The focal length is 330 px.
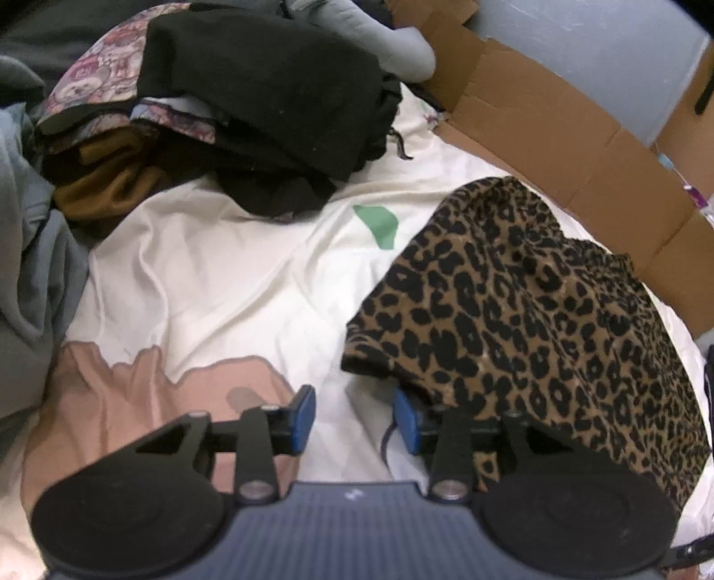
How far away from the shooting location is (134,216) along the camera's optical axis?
17.9cm

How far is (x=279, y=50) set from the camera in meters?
0.196

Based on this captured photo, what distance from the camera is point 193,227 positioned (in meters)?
0.211

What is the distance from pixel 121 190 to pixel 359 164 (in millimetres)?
216

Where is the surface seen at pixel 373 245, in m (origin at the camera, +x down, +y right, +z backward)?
(-0.054, 0.015, -0.283)

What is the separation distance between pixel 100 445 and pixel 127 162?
18.5 cm

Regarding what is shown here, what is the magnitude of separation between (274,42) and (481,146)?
1.781ft

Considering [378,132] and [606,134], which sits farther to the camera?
[606,134]

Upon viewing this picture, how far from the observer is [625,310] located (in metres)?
0.291

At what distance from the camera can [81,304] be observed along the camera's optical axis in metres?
0.167

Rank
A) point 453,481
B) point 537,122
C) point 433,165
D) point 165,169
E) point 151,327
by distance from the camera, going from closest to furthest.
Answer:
point 453,481
point 151,327
point 165,169
point 433,165
point 537,122

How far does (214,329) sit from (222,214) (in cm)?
9.4

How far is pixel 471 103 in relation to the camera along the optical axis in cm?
57.0

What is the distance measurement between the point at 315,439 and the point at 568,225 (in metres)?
0.507

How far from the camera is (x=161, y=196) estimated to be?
0.617 ft

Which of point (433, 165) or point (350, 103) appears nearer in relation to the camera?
point (350, 103)

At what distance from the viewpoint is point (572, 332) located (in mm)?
275

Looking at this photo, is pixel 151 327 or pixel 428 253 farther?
pixel 428 253

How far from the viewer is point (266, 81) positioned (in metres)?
0.192

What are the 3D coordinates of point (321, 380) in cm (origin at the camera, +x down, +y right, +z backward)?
(4.6, -2.2, -20.5)

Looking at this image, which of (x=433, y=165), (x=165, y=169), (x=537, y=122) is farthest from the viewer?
(x=537, y=122)

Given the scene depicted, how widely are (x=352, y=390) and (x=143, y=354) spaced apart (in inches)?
4.99

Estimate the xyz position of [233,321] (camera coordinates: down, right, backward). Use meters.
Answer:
(0.008, -0.078, -0.200)
